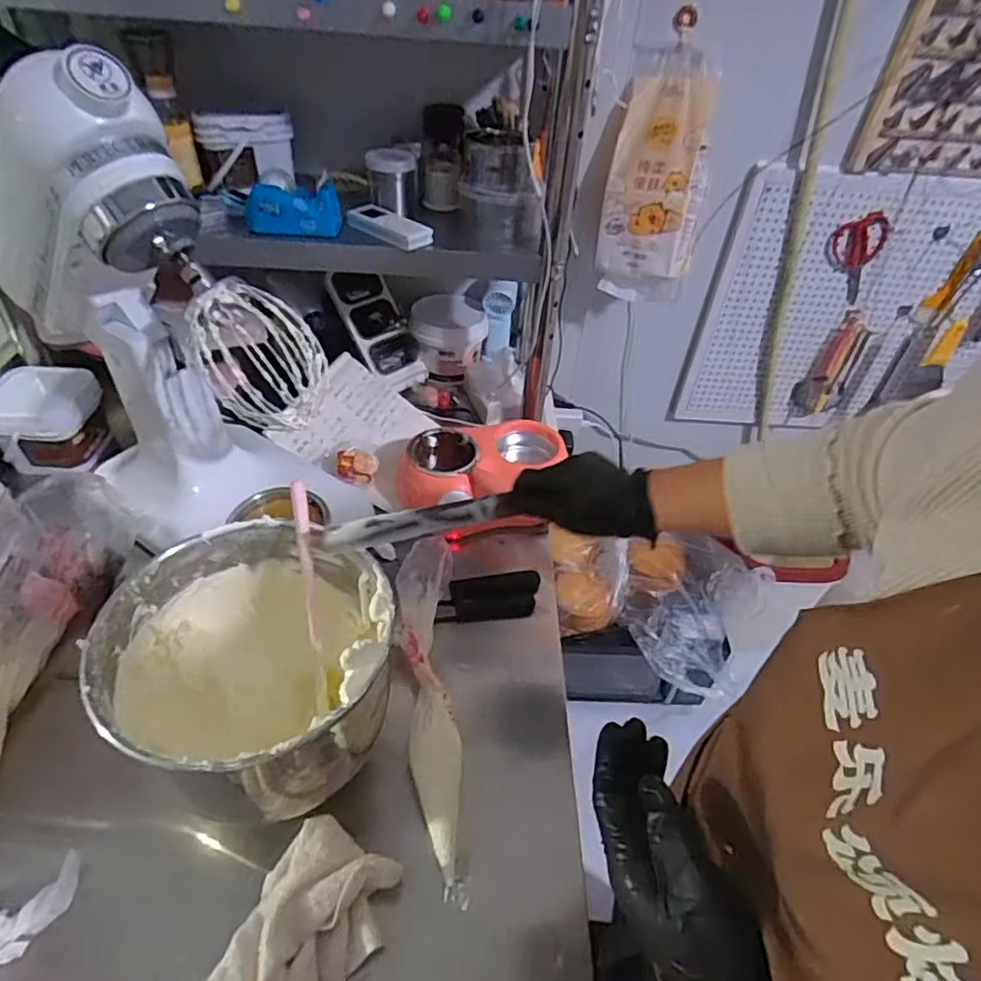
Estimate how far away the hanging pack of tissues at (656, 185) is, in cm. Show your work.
Edge pixels: (687, 41), (630, 301)
True span ≈ 40.2 cm
Apparent span = √((687 − 630)² + (301 − 41)²) = 266 px
Focal length ≈ 610 px
Distance = focal length × true span / apparent span = 610 × 40.2 / 266 = 92.2 cm
